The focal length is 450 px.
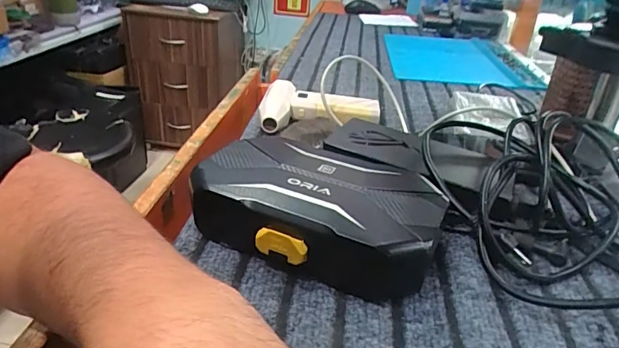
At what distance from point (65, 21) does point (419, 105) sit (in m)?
1.534

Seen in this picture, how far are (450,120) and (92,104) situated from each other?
1704 millimetres

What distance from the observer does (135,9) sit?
186.7cm

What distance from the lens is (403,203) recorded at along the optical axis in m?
0.315

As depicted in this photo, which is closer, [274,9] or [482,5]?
[482,5]

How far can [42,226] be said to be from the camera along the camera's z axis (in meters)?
0.214

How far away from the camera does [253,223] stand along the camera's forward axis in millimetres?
312

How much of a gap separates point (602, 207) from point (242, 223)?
0.336 meters

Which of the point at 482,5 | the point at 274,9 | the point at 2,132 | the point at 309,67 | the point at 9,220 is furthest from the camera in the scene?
the point at 274,9

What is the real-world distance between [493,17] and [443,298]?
894mm

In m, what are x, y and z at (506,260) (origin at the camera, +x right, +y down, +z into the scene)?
(0.144, 0.063, 0.326)

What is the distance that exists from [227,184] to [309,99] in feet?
0.815

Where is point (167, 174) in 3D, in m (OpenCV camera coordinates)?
(-0.136, 0.000, 0.427)

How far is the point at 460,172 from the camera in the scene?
15.63 inches

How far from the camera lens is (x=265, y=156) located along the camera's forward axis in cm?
36.1

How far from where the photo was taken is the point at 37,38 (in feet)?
4.866

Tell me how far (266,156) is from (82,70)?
71.79 inches

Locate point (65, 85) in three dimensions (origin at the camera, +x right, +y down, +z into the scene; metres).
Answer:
(-1.012, -0.369, 1.851)

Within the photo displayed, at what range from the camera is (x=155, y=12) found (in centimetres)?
180.1

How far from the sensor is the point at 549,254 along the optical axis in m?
0.338

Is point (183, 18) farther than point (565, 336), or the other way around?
point (183, 18)

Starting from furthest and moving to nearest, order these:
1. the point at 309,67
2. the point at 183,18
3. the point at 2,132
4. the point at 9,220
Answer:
the point at 183,18 → the point at 309,67 → the point at 2,132 → the point at 9,220

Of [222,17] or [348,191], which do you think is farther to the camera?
[222,17]
